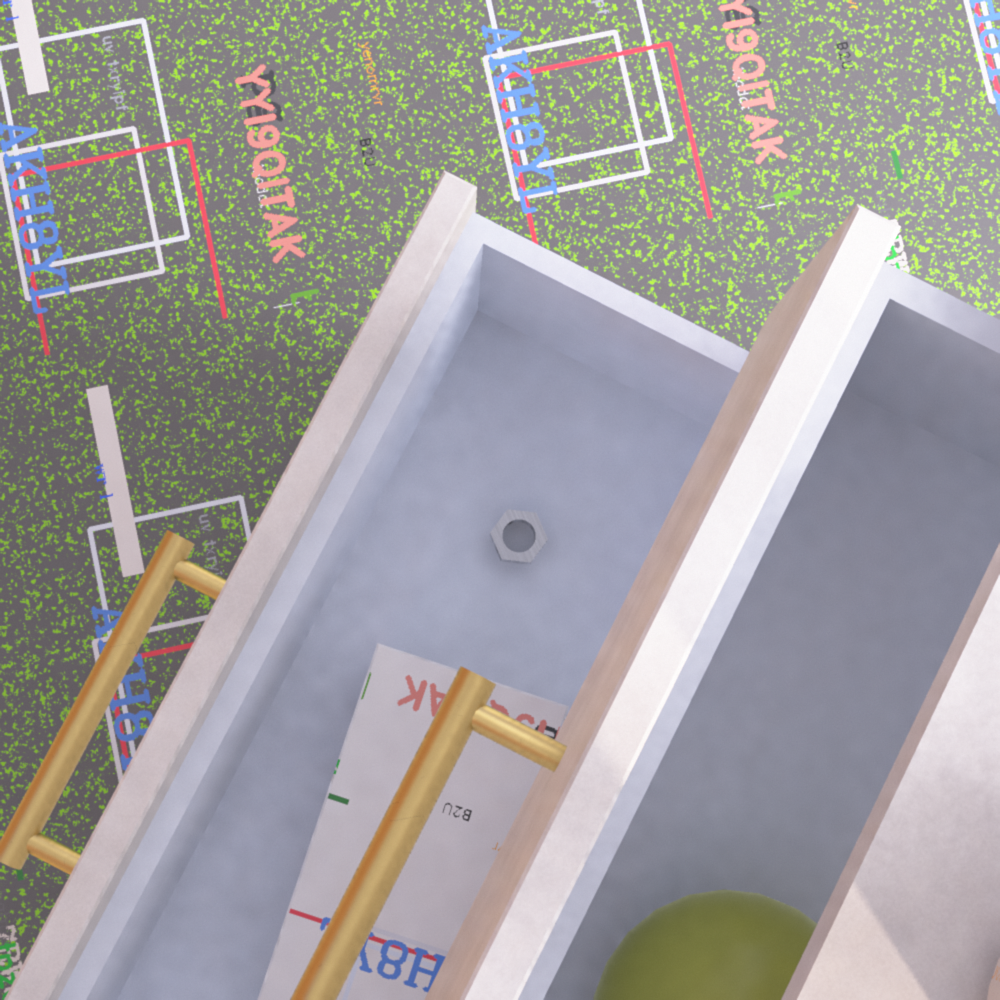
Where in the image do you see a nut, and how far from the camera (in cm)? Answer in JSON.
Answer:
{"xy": [522, 518], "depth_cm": 72.3}

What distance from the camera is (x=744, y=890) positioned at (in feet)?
1.880

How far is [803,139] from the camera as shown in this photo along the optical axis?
0.927m

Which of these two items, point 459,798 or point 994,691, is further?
point 459,798

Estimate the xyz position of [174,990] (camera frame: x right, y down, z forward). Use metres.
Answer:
(-0.122, 0.183, 0.709)

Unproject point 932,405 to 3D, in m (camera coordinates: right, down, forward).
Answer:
(0.128, -0.028, 0.562)

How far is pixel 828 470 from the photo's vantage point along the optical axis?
23.18 inches

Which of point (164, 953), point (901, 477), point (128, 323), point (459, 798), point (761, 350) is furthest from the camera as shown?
point (128, 323)

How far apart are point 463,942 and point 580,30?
0.539 metres

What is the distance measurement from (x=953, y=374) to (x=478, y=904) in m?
0.201

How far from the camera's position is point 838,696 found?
581 millimetres

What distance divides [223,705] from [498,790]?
0.102 metres

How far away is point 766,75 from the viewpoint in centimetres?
93.0

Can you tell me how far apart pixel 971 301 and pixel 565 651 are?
0.319 meters

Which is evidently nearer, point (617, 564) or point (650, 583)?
point (650, 583)

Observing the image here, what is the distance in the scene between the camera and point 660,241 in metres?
0.919

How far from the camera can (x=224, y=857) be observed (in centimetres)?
71.5

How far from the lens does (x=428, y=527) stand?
73.2cm
